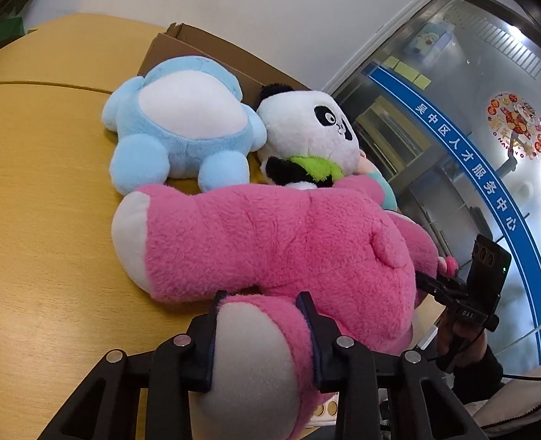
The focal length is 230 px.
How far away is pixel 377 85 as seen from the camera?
983 mm

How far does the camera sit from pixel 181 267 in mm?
116

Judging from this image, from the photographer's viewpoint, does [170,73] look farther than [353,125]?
No

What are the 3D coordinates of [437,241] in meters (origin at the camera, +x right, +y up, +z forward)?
(0.660, -0.073, 0.727)

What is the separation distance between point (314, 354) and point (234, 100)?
0.673ft

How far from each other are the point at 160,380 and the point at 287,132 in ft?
0.85

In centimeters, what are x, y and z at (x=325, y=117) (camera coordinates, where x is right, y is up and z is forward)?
(6.8, 12.8, 26.1)

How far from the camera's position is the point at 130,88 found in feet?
0.58

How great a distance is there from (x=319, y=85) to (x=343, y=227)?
1.23 meters

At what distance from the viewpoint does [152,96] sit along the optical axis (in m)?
0.15

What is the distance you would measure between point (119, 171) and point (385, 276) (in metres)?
0.19

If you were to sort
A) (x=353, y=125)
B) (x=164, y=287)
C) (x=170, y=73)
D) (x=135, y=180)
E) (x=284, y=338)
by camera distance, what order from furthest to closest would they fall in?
(x=353, y=125) > (x=170, y=73) > (x=135, y=180) > (x=164, y=287) > (x=284, y=338)

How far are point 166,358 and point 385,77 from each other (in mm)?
1367

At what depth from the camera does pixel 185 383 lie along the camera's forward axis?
60 millimetres

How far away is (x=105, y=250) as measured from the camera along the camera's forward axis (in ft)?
0.42

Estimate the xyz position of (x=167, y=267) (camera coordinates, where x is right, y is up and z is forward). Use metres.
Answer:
(-0.056, -0.025, 0.113)

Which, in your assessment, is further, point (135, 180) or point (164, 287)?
point (135, 180)

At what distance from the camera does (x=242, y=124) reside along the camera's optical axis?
0.618ft

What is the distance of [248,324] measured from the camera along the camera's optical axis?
86 millimetres

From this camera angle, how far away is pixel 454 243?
2.195 ft

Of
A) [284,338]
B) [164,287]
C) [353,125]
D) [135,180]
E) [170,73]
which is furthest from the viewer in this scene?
[353,125]

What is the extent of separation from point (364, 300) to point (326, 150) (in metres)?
0.19
